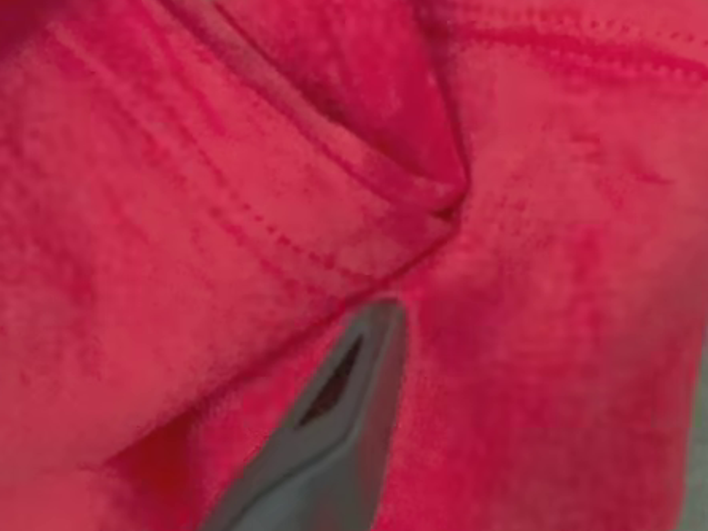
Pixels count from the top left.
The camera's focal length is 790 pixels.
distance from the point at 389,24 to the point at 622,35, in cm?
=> Roughly 3.5 centimeters.
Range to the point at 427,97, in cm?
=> Roughly 11.8 centimeters.
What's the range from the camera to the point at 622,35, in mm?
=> Roughly 112 millimeters.
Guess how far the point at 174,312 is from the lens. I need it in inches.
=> Roughly 4.8 inches.
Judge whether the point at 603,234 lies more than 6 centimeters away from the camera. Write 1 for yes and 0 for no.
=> 1
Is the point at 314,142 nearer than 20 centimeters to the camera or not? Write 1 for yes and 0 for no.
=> 1
